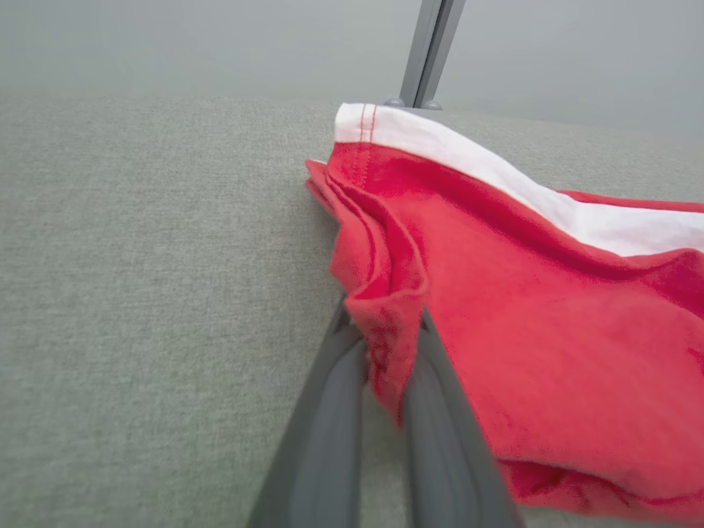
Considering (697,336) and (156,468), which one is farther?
(697,336)

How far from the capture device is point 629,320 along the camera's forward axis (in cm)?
14.8

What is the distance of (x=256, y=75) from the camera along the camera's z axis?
532 millimetres

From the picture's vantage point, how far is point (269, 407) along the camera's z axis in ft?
0.406

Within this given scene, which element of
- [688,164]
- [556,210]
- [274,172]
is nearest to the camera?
[556,210]

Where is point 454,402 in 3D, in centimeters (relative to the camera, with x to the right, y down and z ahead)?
(1.9, 2.5, 6.4)

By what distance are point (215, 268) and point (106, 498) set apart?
0.084 meters

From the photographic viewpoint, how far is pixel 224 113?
24.9 centimetres

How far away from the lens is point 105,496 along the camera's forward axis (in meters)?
0.105

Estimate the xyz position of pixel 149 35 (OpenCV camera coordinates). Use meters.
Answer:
(-0.267, -0.302, 0.481)

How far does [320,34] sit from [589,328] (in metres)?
0.520

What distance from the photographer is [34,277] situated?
0.483 feet

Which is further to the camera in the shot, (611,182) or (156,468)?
(611,182)

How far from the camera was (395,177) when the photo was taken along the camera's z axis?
17.1 cm

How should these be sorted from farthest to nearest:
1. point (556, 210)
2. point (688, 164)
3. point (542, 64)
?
1. point (542, 64)
2. point (688, 164)
3. point (556, 210)

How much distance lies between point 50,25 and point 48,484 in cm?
58.7

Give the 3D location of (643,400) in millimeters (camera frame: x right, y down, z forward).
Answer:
(109, 51, 122)

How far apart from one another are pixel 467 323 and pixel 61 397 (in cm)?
14.1

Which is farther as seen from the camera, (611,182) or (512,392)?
(611,182)

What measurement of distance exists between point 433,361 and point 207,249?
124mm

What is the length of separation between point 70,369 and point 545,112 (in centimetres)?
74.7

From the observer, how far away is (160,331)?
0.138 metres

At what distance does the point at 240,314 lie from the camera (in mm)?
145
